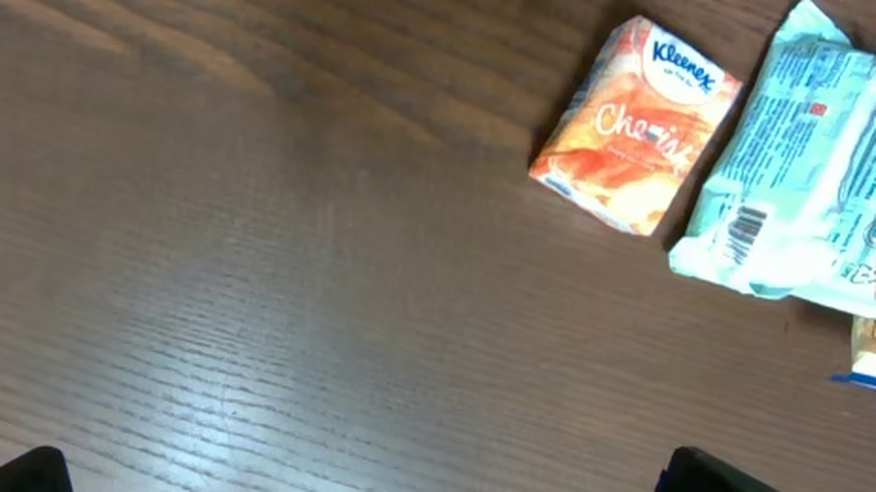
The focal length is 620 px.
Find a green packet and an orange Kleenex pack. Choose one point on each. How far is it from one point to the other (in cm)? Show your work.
Green packet: pixel (791, 216), depth ≈ 23.9 cm
Orange Kleenex pack: pixel (655, 95), depth ≈ 23.9 cm
Difference across the image ≈ 7.2 cm
Depth difference = 23.9 − 23.9 = 0.0 cm
Total distance = √(difference across the image² + depth difference²) = √(7.2² + 0.0²) = 7.2 cm
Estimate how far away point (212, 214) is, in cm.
26.6
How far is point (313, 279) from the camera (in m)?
0.271
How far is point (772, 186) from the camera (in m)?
0.245
